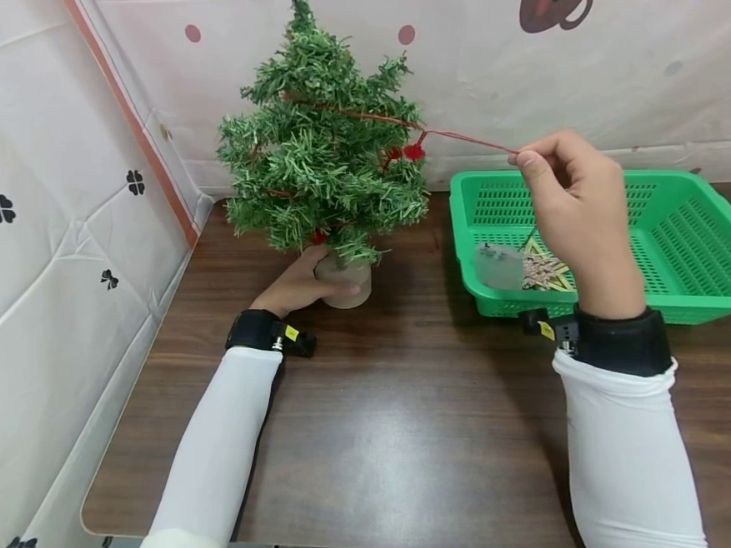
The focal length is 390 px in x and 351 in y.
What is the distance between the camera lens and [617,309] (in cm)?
31.0

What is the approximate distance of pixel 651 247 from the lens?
0.611 metres

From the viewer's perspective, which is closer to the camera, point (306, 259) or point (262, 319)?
point (262, 319)

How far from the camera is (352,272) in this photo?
53.9cm

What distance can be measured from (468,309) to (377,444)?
0.238 metres

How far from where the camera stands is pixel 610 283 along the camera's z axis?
1.003 ft

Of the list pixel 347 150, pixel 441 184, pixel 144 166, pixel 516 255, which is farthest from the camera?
pixel 441 184

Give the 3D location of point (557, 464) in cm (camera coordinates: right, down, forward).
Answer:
(20.0, 22.2, 42.5)

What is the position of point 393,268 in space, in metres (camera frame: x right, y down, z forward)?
(0.043, -0.009, 0.610)

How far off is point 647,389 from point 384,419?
0.840 feet

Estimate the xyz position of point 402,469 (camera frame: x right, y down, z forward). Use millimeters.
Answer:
(39, 230, 418)

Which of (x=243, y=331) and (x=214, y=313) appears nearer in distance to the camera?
(x=243, y=331)

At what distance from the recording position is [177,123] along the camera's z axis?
54.9 centimetres

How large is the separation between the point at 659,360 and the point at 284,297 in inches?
15.10

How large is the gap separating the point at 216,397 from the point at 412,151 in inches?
13.32

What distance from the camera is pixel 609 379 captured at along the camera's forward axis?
1.027ft

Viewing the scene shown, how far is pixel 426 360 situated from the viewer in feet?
1.656

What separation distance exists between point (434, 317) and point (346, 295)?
0.129m

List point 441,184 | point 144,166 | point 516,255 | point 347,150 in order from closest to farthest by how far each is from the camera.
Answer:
point 347,150 → point 516,255 → point 144,166 → point 441,184

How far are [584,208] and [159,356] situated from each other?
526 mm

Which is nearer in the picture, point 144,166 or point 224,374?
point 224,374

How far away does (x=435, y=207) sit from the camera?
69.4 centimetres

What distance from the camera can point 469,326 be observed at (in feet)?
1.750
